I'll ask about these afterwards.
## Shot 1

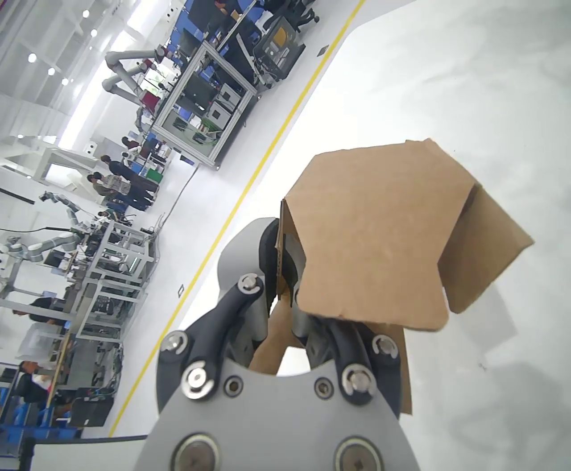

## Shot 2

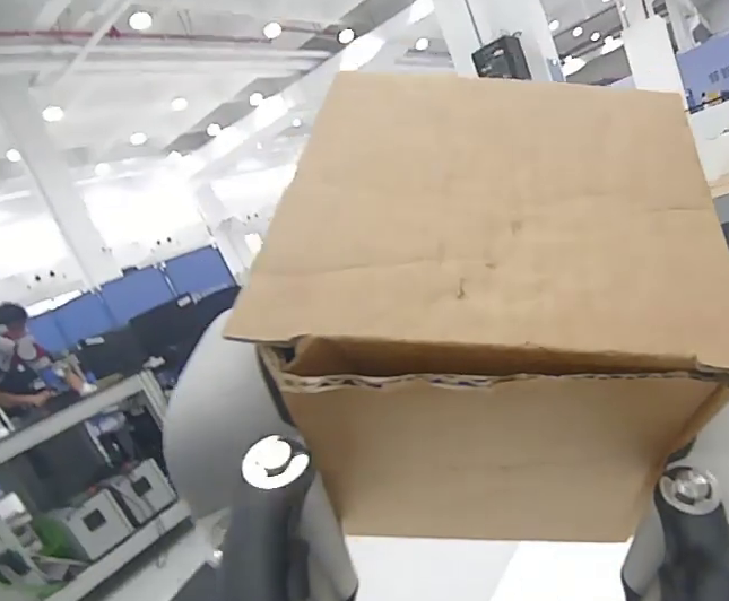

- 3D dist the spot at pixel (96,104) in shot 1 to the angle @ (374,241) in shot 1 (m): 7.51
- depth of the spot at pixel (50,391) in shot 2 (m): 3.10
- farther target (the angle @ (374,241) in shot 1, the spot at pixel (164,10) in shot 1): spot at pixel (164,10) in shot 1
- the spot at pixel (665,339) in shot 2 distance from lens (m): 0.07
